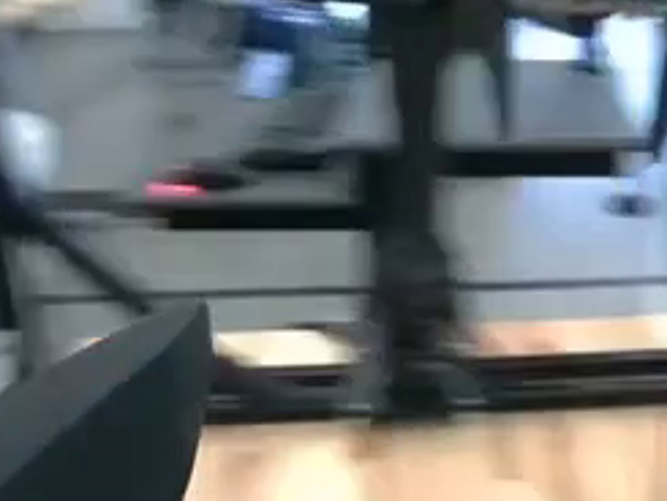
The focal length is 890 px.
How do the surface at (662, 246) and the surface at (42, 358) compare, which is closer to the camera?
the surface at (42, 358)
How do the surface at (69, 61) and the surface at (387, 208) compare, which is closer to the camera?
the surface at (387, 208)
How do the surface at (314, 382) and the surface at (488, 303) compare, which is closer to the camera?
the surface at (314, 382)
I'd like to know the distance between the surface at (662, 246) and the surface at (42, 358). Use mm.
2766 mm
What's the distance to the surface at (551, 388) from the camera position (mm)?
850 mm
